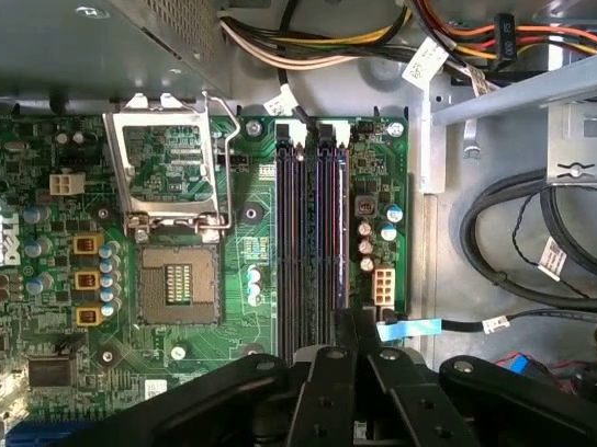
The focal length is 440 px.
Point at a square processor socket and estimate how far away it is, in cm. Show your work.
Pixel: (175, 288)
Opposite edges: (139, 284), (217, 284)
Size in pixels = 217 - 139 = 78 px
Actual size ~ 3.9 cm
Depth = focal length * actual size / size in pixels = 440 * 3.9 / 78 = 22.0 cm
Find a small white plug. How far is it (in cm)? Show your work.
Pixel: (385, 288)
Opposite edges: (383, 266), (383, 306)
Size in pixels = 306 - 266 = 40 px
Actual size ~ 2.0 cm
Depth = focal length * actual size / size in pixels = 440 * 2.0 / 40 = 22.0 cm
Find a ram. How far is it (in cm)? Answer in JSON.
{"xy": [339, 218], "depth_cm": 21.3}
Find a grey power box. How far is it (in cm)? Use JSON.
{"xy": [37, 20], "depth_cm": 9.5}
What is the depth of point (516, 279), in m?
0.244
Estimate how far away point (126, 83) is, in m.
0.175
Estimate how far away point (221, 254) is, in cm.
22.3
